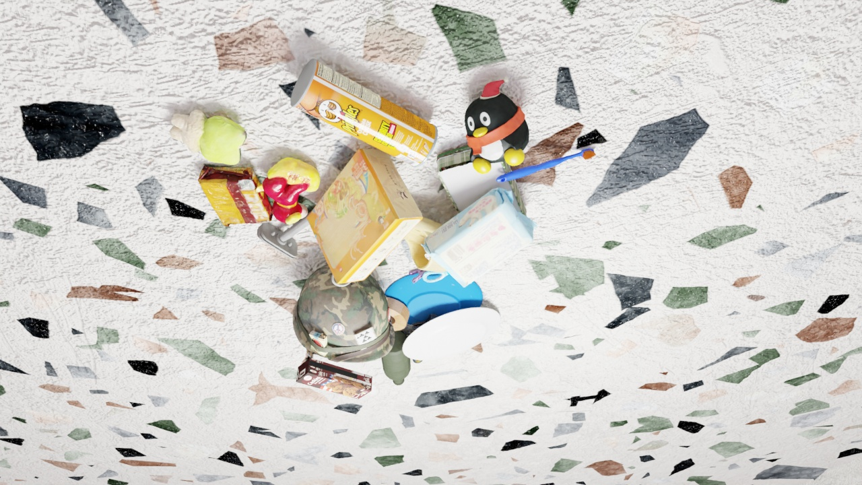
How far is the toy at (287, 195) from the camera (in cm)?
106.6
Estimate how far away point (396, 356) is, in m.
1.509
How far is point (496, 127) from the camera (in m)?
0.895
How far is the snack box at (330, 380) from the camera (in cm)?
121.8
